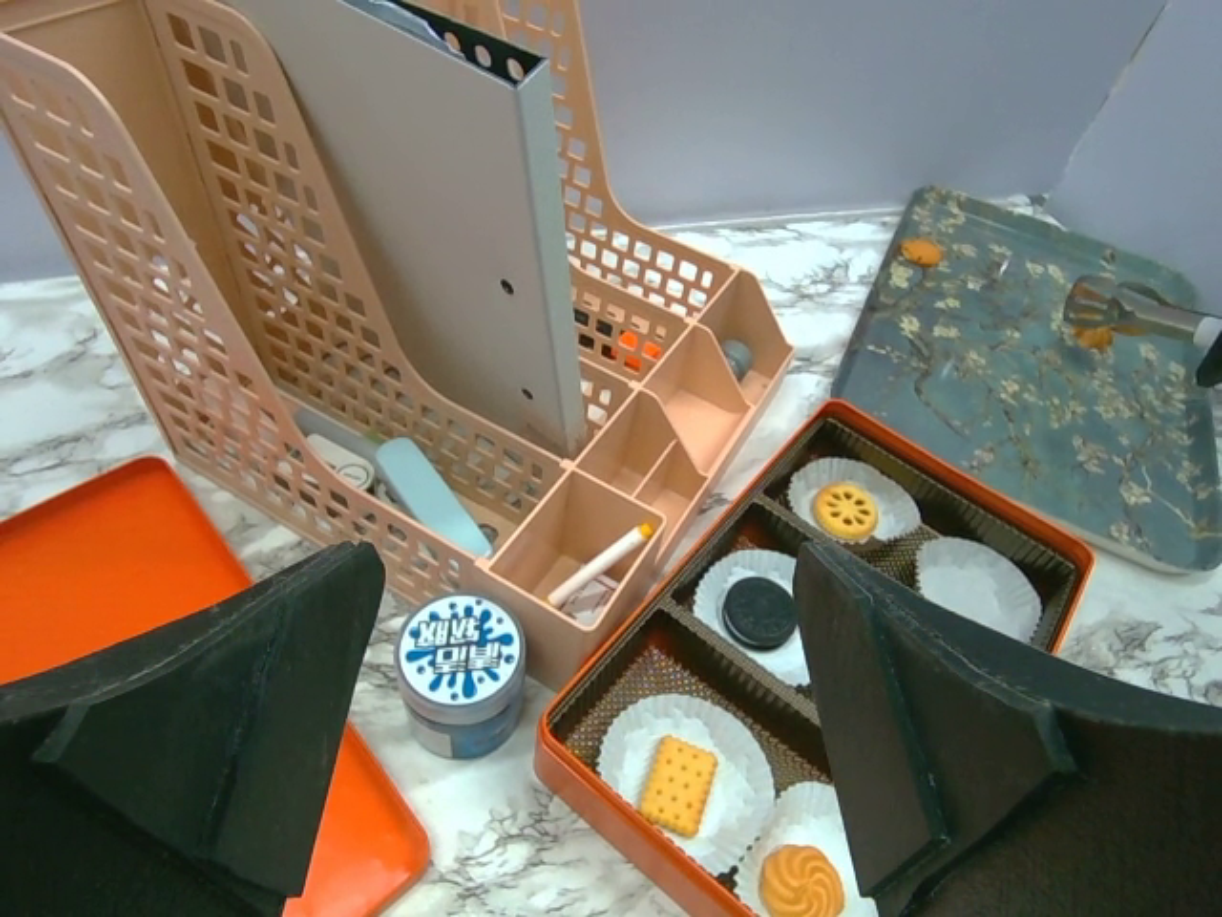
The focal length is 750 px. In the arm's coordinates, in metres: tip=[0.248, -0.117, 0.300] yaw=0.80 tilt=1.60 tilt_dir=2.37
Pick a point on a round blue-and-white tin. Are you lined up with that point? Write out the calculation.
Round blue-and-white tin: pixel (461, 658)
Going straight down, the gripper lands at: (528, 893)
Gap right in the picture ≈ -0.043 m
Gap up in the picture ≈ 0.088 m
Picture right, in the arm's axes = (cos(yaw), sin(yaw)) = (cos(0.80), sin(0.80)) = (0.697, 0.717)
Picture up, in the arm's axes = (-sin(yaw), cos(yaw)) = (-0.717, 0.697)
Move = gap right × picture right + gap up × picture up = -0.043 × (0.697, 0.717) + 0.088 × (-0.717, 0.697) = (-0.093, 0.031) m
Goal = tip + move = (0.248, -0.117) + (-0.093, 0.031) = (0.155, -0.086) m
Length of the move = √((-0.093)² + 0.031²) = 0.098 m
Lined up (within 0.02 m)? 0.098 ≥ 0.02, so no
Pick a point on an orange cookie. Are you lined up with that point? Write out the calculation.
Orange cookie: pixel (799, 883)
Going straight down, the gripper lands at: (528, 893)
Gap right in the picture ≈ 0.132 m
Gap up in the picture ≈ 0.004 m
Picture right, in the arm's axes = (cos(yaw), sin(yaw)) = (cos(0.80), sin(0.80)) = (0.697, 0.717)
Picture up, in the arm's axes = (-sin(yaw), cos(yaw)) = (-0.717, 0.697)
Move = gap right × picture right + gap up × picture up = 0.132 × (0.697, 0.717) + 0.004 × (-0.717, 0.697) = (0.089, 0.097) m
Goal = tip + move = (0.248, -0.117) + (0.089, 0.097) = (0.337, -0.020) m
Length of the move = √(0.089² + 0.097²) = 0.132 m
Lined up (within 0.02 m)? 0.132 ≥ 0.02, so no
